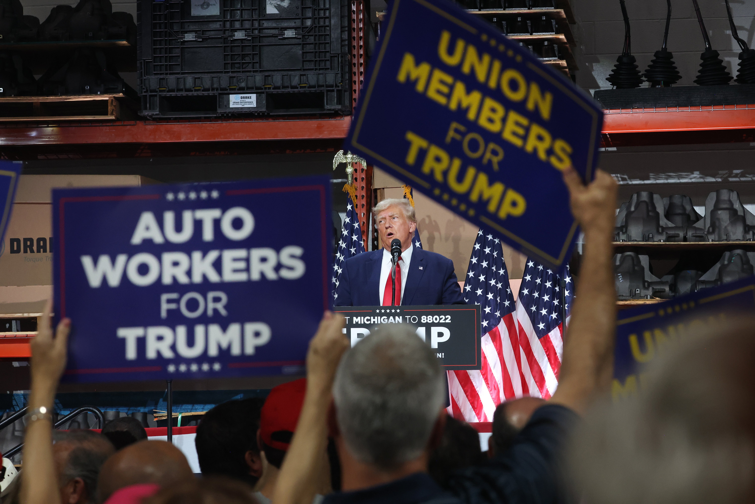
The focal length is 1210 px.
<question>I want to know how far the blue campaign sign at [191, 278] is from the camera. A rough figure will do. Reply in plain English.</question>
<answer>About 9 ft from the camera.</answer>
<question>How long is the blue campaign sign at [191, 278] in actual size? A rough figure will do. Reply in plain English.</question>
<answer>It comes to about 2 ft.</answer>
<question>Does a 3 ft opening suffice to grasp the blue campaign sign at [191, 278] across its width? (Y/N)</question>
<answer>Y</answer>
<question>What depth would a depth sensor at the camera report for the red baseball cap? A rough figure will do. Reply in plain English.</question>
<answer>9 ft.</answer>
